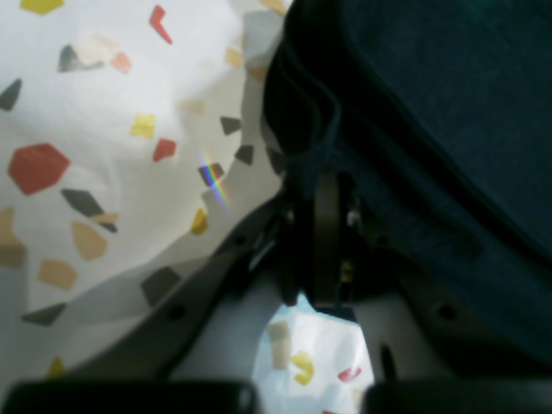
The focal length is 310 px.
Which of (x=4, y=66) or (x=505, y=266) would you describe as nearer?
(x=4, y=66)

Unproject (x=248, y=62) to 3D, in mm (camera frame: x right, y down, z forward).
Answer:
(-9, -52, 115)

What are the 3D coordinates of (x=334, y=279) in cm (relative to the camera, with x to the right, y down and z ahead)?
(1.8, 2.3, 9.6)

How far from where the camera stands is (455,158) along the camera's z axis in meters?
0.130

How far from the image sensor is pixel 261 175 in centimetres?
11.4

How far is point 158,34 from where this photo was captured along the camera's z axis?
10.8 centimetres

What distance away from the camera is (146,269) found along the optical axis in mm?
104

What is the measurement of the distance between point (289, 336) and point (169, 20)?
11.7 centimetres

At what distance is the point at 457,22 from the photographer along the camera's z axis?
137 mm

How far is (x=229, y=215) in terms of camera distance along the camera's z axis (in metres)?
0.111

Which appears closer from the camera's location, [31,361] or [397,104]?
[31,361]

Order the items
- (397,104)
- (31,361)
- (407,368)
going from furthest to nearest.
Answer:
(397,104) > (31,361) > (407,368)

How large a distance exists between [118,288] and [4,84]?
0.066 metres

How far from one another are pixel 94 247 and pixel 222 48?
77mm

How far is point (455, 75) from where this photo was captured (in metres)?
0.135

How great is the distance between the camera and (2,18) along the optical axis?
9.7cm

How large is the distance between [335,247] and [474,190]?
82 mm

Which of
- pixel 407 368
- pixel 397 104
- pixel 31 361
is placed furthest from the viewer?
pixel 397 104

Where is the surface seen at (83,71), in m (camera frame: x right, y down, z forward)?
(-0.057, -0.041, 0.102)

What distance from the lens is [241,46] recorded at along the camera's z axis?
0.115m

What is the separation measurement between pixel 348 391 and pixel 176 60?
13.6 cm

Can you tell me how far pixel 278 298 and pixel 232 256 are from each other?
3.1cm

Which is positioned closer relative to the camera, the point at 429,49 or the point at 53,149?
the point at 53,149
